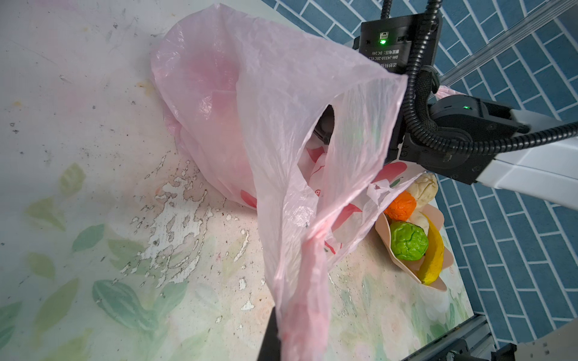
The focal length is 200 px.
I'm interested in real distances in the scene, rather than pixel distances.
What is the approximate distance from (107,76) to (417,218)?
1.789 feet

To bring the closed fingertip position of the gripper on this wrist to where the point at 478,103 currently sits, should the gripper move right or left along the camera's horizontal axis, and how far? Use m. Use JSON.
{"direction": "right", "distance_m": 0.179}

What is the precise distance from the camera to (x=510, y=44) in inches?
24.77

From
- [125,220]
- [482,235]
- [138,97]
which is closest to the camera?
[125,220]

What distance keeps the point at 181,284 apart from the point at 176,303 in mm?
17

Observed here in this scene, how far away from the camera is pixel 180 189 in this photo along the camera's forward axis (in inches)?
9.50

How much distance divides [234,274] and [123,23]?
1.109 feet

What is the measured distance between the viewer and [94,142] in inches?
8.25

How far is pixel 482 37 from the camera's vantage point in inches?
25.20

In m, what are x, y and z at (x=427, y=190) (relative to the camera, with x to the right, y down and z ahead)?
(0.296, -0.011, 0.409)

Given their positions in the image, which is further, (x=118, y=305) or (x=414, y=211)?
(x=414, y=211)

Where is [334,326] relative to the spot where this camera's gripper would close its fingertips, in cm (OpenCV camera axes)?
(8.0, 13.1, 21.0)

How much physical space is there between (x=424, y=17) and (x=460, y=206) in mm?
759

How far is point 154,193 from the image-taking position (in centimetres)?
22.6

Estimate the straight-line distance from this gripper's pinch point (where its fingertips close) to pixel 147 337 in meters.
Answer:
0.170

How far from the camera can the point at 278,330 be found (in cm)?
7.6

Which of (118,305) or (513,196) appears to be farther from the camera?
(513,196)

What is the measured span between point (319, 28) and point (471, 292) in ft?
2.915

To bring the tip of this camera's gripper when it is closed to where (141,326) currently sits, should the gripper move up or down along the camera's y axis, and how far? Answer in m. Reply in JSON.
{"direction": "down", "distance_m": 0.061}

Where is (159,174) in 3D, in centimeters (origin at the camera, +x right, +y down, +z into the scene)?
(-14.1, -2.5, 23.4)

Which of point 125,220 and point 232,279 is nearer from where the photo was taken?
point 125,220

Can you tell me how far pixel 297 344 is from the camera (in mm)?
69

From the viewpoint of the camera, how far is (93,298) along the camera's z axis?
0.176 metres

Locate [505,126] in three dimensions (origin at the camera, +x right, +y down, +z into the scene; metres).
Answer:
(0.174, -0.051, 0.158)

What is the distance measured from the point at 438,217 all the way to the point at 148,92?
2.005ft

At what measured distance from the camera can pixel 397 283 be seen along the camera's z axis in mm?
427

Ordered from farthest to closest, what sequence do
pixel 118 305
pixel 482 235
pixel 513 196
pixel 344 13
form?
pixel 482 235
pixel 513 196
pixel 344 13
pixel 118 305
